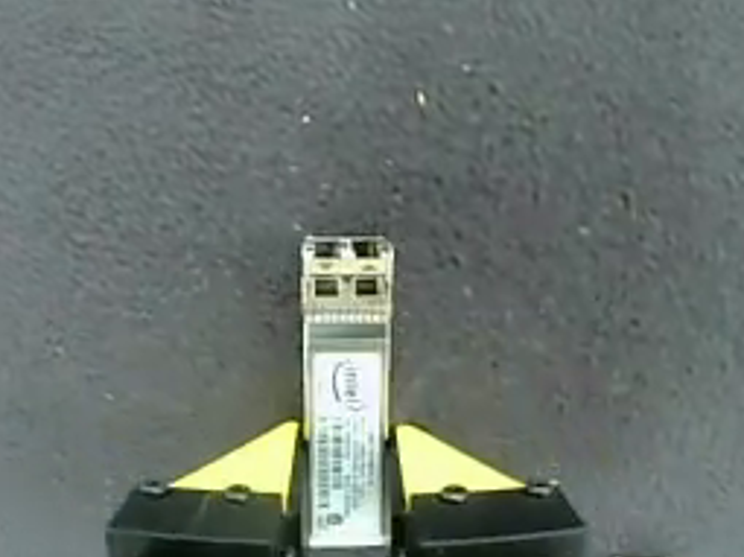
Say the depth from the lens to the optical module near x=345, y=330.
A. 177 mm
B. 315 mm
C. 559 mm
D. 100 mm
D. 100 mm
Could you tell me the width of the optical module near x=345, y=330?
15 mm
